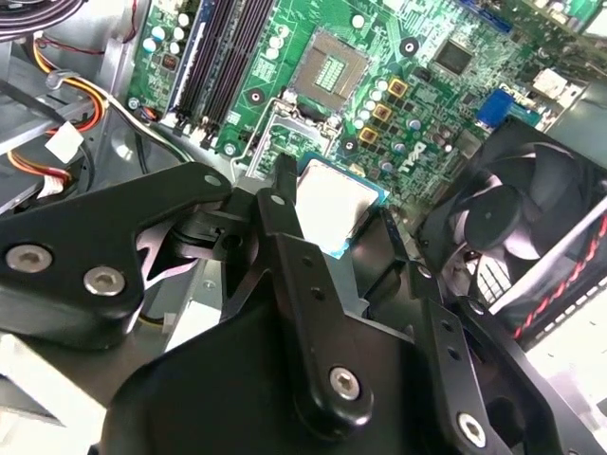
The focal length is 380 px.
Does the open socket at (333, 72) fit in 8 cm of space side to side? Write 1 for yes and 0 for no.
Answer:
1
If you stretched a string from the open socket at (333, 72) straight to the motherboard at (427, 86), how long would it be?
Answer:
Roughly 6.4 cm.
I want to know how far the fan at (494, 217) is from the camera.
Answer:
Roughly 19.0 cm.
